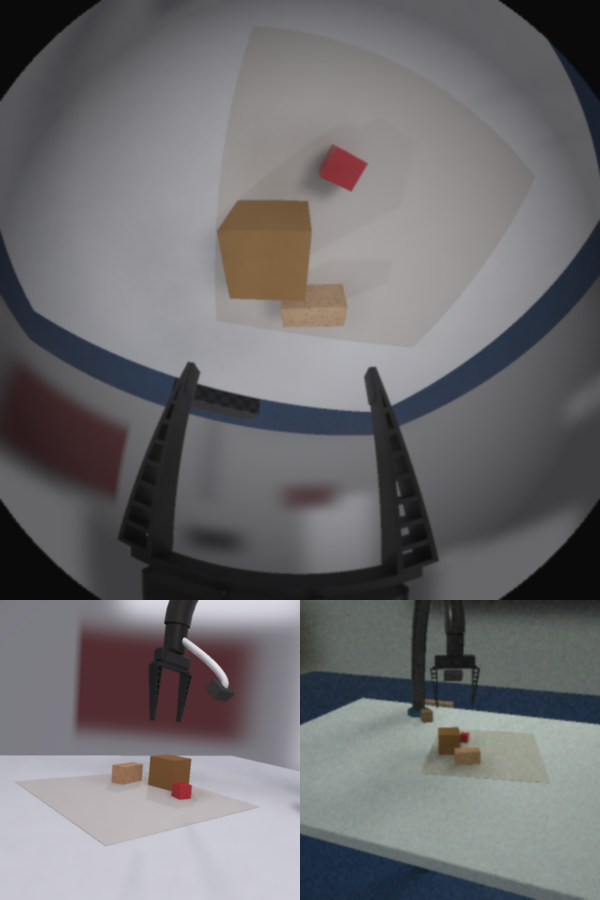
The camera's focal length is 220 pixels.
- Need to know how much deeper point column 94, row 208 is than point column 259, row 93. I need it in m.
- 0.048 metres
- Estimate the real-world distance between point column 217, row 77 and the cube at column 266, row 250. I need it in m.
- 0.149 metres
- In terms of depth, which comes first from the camera: the cube at column 266, row 250 or the box at column 316, row 307?
- the cube
- How far does point column 503, row 254 lie from the point of view of this shot? I need it in m.
- 0.211 metres
- How far off is point column 217, row 77 from whoever took this picture? I need it in m.
- 0.102 metres
- Determine the distance from point column 223, row 192 to the box at column 316, row 307. I need it in m.
- 0.142 metres
- Check whether the distance from the camera to point column 223, row 192 is below 0.08 metres.
- nope
- Of the two, point column 86, row 172 and point column 296, row 48, which one is farther back?
- point column 86, row 172
